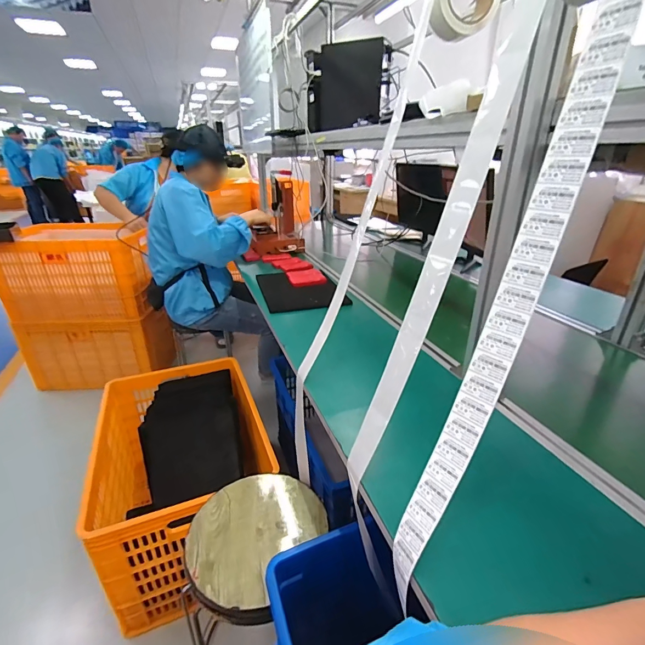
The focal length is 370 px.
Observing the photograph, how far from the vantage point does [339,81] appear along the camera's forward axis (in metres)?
1.29

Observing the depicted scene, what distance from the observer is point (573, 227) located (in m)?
2.12

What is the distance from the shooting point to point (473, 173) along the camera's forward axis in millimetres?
441

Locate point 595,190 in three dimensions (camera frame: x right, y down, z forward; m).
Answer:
(1.515, -0.734, 2.033)

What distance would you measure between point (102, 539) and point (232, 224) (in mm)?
1018

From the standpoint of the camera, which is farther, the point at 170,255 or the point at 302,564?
the point at 170,255

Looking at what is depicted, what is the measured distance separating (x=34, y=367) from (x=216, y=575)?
1630mm

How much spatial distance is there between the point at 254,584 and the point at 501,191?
0.78m

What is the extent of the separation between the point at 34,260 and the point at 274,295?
3.858 feet

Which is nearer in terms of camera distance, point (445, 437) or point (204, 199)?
point (445, 437)

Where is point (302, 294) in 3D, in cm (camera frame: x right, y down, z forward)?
(-6.2, -8.6, 113.4)

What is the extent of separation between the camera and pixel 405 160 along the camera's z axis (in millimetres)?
1605

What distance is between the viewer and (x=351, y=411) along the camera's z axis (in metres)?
0.65

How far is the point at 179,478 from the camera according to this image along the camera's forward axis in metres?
0.97

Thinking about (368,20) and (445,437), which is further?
(368,20)

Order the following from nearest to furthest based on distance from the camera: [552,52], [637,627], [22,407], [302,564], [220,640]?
[637,627]
[552,52]
[302,564]
[220,640]
[22,407]

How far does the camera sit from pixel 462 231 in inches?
17.29

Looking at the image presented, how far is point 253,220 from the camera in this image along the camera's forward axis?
1.46m

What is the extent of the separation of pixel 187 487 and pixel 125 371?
1.14m

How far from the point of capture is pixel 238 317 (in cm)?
152.4

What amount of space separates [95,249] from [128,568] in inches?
48.28

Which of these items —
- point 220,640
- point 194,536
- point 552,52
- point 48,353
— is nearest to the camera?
point 552,52

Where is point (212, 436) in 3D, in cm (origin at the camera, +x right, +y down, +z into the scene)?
(-32.6, 33.9, 108.9)
